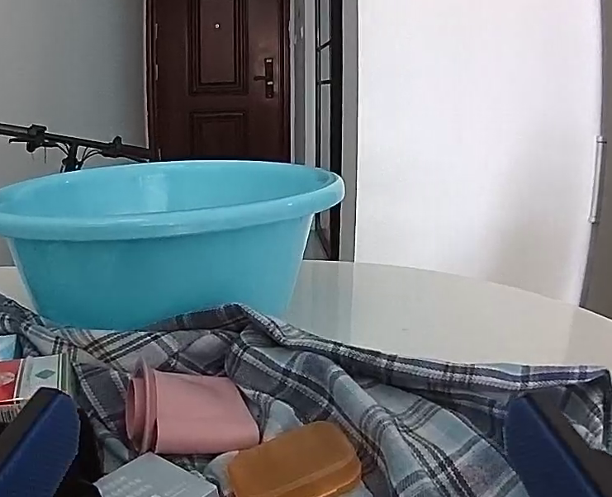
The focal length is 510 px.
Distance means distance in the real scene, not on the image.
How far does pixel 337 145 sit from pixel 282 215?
7.671 feet

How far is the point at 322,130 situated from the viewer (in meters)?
3.033

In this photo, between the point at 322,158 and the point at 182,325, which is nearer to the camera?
the point at 182,325

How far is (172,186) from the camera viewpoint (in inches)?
21.01

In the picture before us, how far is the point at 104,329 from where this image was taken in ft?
1.026

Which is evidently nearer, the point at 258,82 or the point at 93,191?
the point at 93,191

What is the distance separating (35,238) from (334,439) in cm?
20.0

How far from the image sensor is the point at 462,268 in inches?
69.52

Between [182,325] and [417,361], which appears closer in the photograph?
[417,361]

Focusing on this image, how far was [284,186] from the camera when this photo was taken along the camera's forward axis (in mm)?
486

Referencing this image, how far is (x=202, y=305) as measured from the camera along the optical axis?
0.319 meters

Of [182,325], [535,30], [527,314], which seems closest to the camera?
[182,325]

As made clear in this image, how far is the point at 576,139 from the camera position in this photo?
1.641 metres

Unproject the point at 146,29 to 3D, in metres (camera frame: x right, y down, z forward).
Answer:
(-1.321, -1.836, 3.818)

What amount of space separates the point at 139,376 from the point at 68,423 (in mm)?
180

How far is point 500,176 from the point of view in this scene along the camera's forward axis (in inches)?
65.78

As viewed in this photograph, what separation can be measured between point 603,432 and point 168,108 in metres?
4.250

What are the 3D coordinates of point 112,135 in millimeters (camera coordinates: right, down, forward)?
(-1237, -725, 3041)

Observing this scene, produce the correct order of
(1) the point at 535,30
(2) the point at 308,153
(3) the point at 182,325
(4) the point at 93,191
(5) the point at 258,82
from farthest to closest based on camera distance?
(5) the point at 258,82, (2) the point at 308,153, (1) the point at 535,30, (4) the point at 93,191, (3) the point at 182,325

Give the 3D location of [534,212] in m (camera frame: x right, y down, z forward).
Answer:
(0.836, -0.130, 1.720)

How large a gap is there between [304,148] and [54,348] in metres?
3.430

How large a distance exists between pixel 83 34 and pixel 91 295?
2.609 metres

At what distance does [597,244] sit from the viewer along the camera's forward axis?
1.705 m
